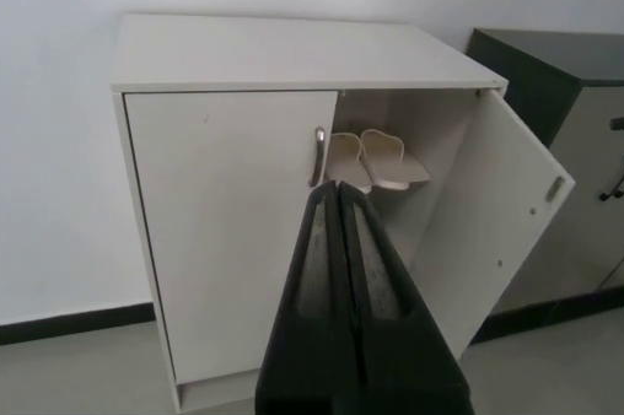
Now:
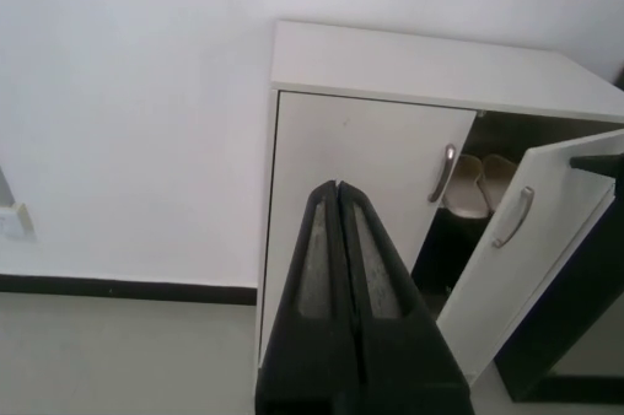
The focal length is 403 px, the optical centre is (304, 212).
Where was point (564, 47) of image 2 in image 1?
[418, 20]
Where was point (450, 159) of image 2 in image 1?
[321, 141]
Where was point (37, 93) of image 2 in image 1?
out of view
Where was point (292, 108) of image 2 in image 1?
[143, 110]
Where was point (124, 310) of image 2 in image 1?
[15, 355]
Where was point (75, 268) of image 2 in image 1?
out of view
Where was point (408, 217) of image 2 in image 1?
[292, 206]
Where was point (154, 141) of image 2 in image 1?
[8, 163]
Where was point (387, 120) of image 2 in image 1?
[249, 111]
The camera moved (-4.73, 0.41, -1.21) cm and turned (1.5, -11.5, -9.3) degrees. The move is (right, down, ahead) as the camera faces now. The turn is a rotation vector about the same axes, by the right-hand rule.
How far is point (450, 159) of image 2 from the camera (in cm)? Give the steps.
Same point in image 1: (321, 141)
Lens distortion: small
Without the rotation = (321, 141) rotated by (-1.5, 11.5, 9.3) degrees = (414, 160)
Parallax in x = 414 − 450 = -36 px
Pixels from centre = 414 − 304 = 110 px
Depth = (focal length × move right − pixels from centre × move ahead) ÷ parallax = (403 × (-4.73) − 110 × (-1.21)) ÷ (-36) = (-1906.19 − (-133.1)) ÷ (-36) = -1773.09 ÷ (-36) = 49.3 cm
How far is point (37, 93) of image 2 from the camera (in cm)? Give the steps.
Same point in image 1: out of view, so can't triangulate
Depth ≈ 68.7 cm
